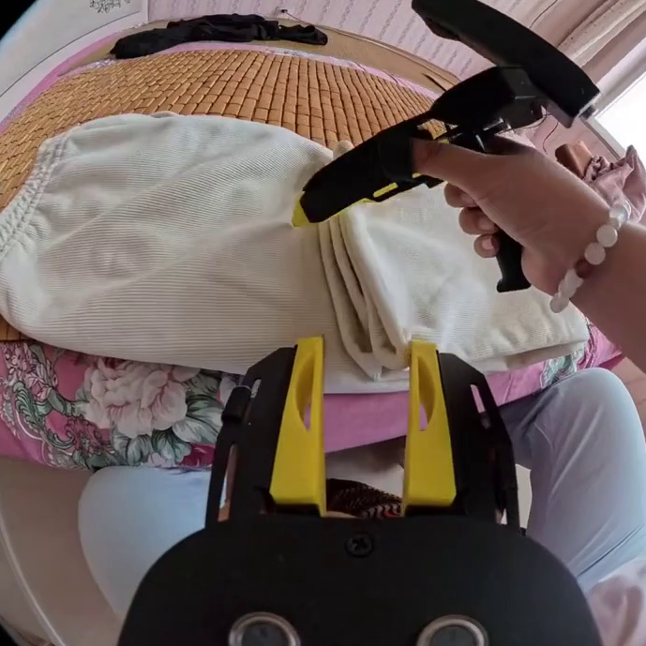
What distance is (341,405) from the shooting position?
0.265 meters

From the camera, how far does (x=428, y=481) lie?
5.9cm

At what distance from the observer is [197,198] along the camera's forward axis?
24.1cm

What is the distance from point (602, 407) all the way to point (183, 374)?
59.9 centimetres

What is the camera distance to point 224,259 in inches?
9.21

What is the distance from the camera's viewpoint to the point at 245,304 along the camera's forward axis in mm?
226

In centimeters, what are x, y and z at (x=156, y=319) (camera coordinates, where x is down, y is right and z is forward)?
(-0.4, -14.0, 19.9)

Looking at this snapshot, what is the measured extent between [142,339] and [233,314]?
0.083 metres

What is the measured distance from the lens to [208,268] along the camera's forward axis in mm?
226

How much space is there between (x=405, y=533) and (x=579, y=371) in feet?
1.910

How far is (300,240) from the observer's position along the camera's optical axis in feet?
0.845

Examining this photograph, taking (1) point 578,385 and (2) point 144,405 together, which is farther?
(1) point 578,385

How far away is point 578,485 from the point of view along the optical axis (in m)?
0.220

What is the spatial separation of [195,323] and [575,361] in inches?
27.33

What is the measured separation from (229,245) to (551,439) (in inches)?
22.18

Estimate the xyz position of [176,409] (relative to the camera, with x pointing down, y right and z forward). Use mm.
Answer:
(79, -142, 227)

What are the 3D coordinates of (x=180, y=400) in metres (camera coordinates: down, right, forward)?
(0.071, -0.138, 0.229)

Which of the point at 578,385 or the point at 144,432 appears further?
the point at 578,385

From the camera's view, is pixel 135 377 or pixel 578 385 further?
pixel 578 385

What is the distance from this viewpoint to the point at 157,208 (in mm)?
225
